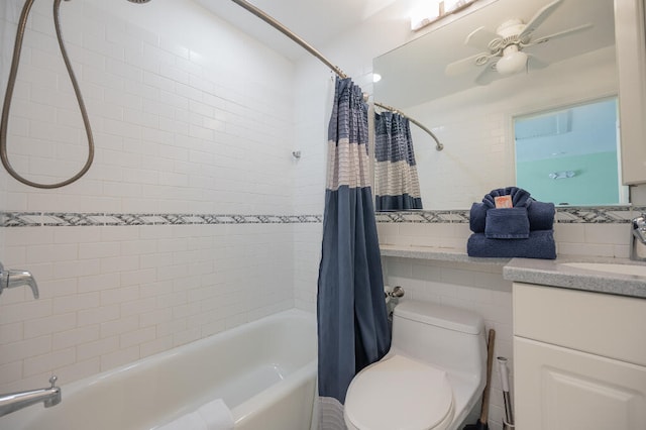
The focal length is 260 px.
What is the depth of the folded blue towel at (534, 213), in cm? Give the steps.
Edges: (469, 217), (555, 214)
Actual span ≈ 36.1 cm
Apparent span = √((555 - 469)² + (217 - 214)²) = 86 px
Depth = focal length · actual span / apparent span = 260 · 36.1 / 86 = 109.1 cm
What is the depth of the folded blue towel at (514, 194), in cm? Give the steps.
Edges: (482, 200), (533, 199)
Actual span ≈ 24.2 cm
Apparent span = √((533 - 482)² + (200 - 199)²) = 51 px
Depth = focal length · actual span / apparent span = 260 · 24.2 / 51 = 123.4 cm
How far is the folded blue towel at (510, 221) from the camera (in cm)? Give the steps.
Edges: (485, 223), (529, 223)
Actual span ≈ 18.8 cm
Apparent span = 529 - 485 = 44 px
Depth = focal length · actual span / apparent span = 260 · 18.8 / 44 = 111.1 cm
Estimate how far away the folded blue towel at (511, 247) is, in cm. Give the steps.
Edges: (466, 244), (556, 244)
Actual span ≈ 37.6 cm
Apparent span = 556 - 466 = 90 px
Depth = focal length · actual span / apparent span = 260 · 37.6 / 90 = 108.6 cm
